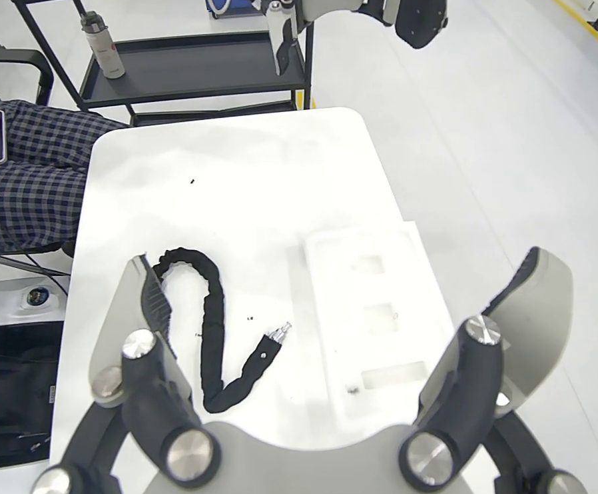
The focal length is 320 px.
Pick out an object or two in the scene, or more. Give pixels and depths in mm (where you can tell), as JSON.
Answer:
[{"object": "foam tray", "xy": [328, 292], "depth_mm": 506}, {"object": "chain lock", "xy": [214, 319]}, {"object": "bench", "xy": [227, 166], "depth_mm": 663}]

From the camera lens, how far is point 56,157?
0.785m

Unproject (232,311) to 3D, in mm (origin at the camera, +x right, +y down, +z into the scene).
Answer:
(-109, 104, 527)

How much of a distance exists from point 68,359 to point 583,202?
6.648 ft

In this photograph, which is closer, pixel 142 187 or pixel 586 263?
pixel 142 187

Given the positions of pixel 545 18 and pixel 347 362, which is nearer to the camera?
pixel 347 362

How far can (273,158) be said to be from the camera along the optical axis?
67.5 cm

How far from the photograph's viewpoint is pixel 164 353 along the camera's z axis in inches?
3.43

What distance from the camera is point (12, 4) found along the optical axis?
86.56 inches

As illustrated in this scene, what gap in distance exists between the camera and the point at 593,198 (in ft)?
4.690

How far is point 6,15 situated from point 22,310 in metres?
2.627

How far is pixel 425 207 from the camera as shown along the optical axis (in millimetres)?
1424

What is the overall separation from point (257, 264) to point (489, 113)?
187.3 cm

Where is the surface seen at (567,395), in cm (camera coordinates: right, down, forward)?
(93.2, 52.1, 100.5)

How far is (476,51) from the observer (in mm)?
2067

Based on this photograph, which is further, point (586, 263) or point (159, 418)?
point (586, 263)

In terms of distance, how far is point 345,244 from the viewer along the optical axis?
549 mm

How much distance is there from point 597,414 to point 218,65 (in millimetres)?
1851
